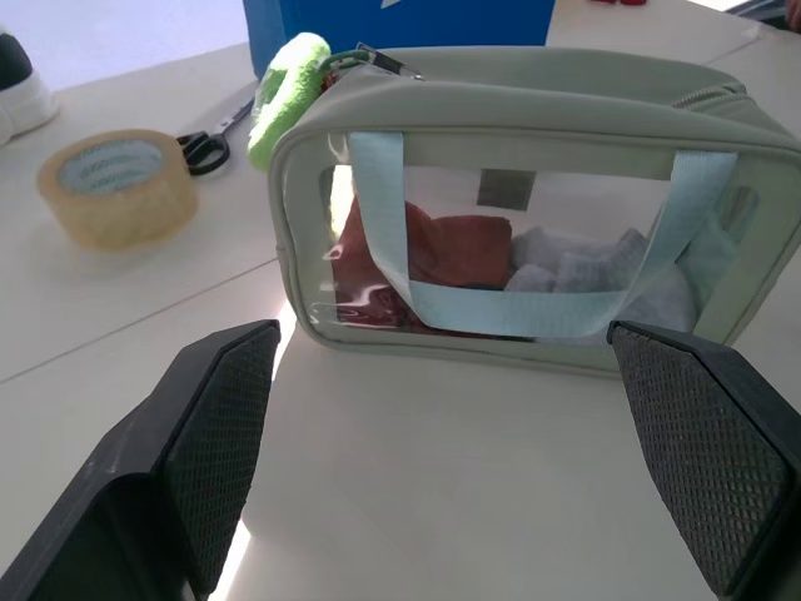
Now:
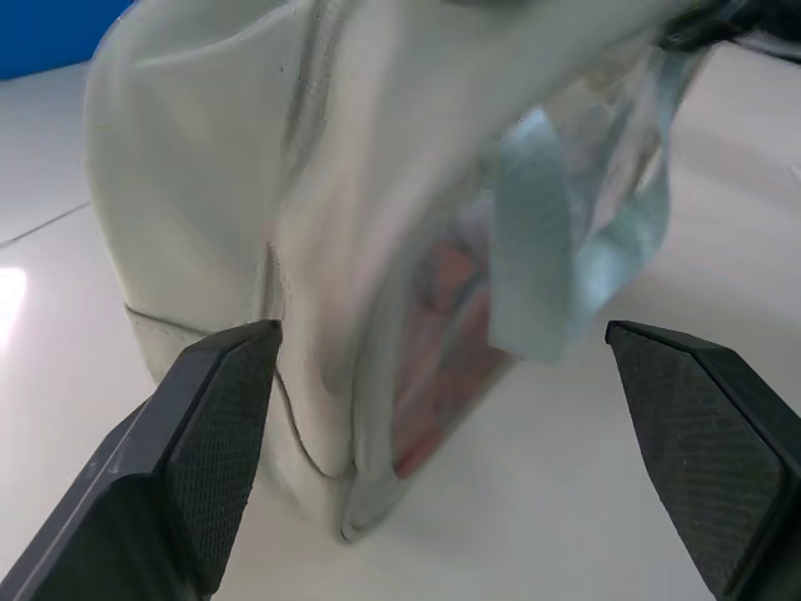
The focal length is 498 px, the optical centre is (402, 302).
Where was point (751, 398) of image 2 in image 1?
on the gripper
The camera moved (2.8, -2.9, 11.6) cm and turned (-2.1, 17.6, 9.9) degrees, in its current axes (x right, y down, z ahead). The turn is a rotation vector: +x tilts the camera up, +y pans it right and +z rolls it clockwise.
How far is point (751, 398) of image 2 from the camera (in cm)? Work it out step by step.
Match in image 1: it moves with the camera, so can't triangulate
Depth ≈ 6.7 cm
